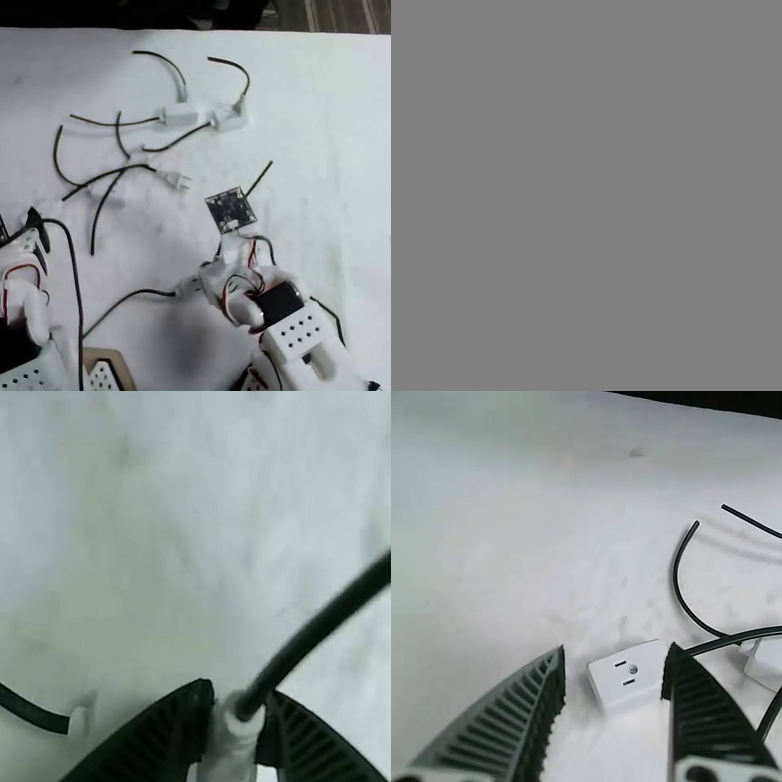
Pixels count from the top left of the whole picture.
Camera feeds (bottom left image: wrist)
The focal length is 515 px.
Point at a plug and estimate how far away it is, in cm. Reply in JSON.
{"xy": [225, 760], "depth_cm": 12.4}
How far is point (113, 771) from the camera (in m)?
0.098
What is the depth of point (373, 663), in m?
0.146
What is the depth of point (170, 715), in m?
0.118
